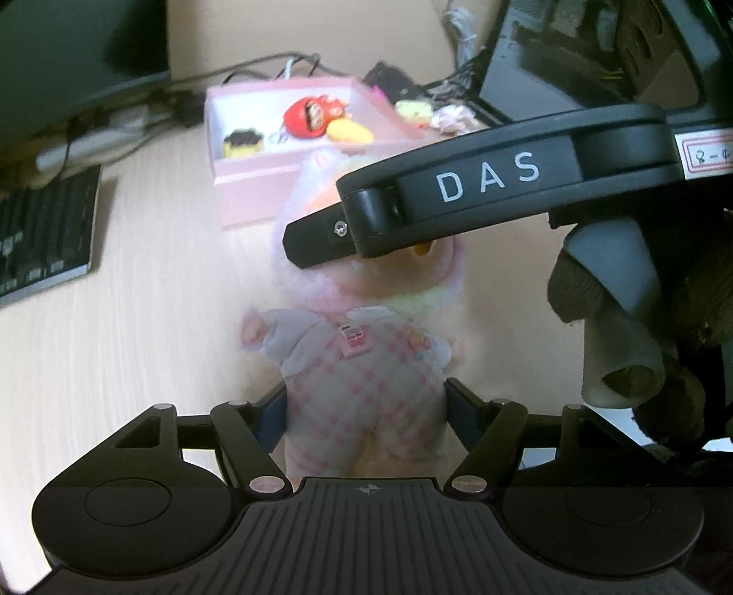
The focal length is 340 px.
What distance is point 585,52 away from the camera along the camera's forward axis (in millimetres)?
322

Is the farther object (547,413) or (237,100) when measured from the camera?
(237,100)

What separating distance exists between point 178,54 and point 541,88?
536 millimetres

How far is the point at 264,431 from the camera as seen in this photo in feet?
0.347

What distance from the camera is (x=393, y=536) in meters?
0.047

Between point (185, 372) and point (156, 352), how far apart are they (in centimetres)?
2.7

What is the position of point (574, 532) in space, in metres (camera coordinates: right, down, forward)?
(0.036, 0.040, 0.041)

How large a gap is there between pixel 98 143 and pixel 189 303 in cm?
33.2

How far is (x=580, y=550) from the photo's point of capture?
1.43 inches

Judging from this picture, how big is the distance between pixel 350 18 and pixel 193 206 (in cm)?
39.1

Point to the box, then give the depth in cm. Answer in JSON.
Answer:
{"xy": [257, 192], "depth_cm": 25.9}

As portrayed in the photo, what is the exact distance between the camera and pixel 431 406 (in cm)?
12.8

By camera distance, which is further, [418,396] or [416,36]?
[416,36]

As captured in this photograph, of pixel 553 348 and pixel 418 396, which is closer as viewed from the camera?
pixel 418 396

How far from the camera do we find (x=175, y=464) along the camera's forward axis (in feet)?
0.201

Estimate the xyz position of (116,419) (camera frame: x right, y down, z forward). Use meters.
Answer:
(-0.154, 0.071, 0.159)

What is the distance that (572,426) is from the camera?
77mm

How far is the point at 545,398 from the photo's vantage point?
0.221 m

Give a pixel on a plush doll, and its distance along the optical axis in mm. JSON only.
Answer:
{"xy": [362, 362], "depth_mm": 127}
